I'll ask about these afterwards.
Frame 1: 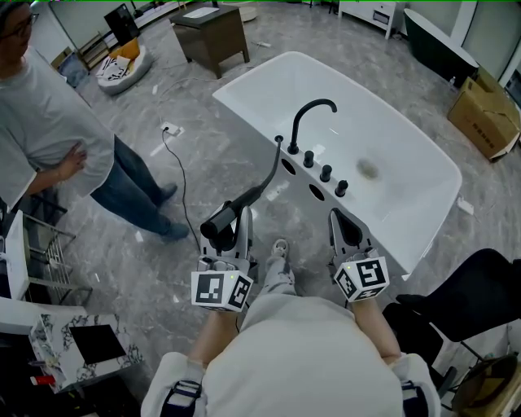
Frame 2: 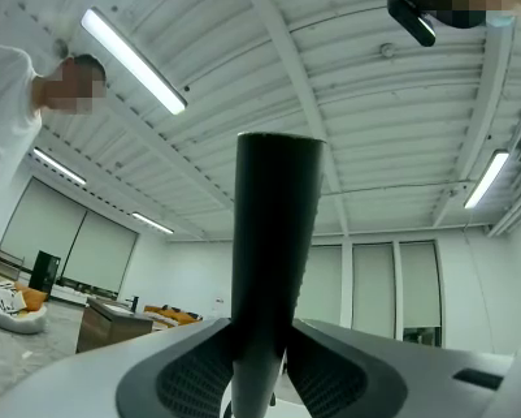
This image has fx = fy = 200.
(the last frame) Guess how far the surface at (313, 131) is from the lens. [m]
about 1.91 metres
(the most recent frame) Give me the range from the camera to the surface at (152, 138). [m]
about 2.28 metres
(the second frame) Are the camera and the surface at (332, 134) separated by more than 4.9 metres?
no
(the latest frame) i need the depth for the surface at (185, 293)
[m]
about 4.87 metres
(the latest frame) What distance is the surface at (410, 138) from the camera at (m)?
about 1.86 metres
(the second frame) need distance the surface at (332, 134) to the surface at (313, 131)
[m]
about 0.32 metres
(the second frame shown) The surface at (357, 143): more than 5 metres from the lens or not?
no
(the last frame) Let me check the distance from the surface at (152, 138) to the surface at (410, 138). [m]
about 3.08 metres
